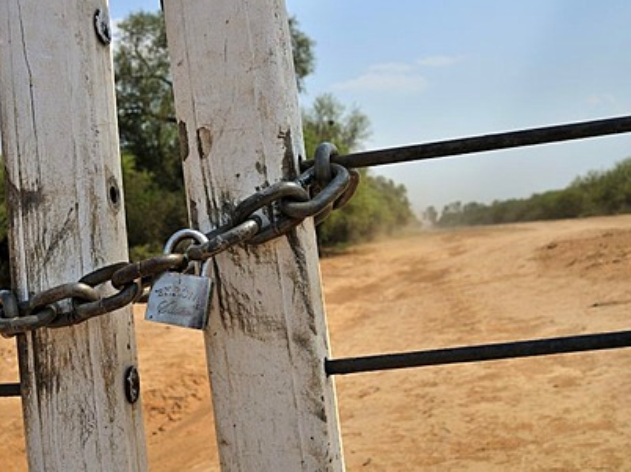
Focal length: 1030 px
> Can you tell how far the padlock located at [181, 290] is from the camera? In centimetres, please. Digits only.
83.6
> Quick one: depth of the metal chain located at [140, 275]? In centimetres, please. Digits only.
81.8
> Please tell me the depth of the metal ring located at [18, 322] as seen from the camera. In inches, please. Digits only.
32.8
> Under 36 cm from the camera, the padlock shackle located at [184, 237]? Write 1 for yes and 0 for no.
0
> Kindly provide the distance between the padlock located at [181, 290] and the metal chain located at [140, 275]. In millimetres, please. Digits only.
38
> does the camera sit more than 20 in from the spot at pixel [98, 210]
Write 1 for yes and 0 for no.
1
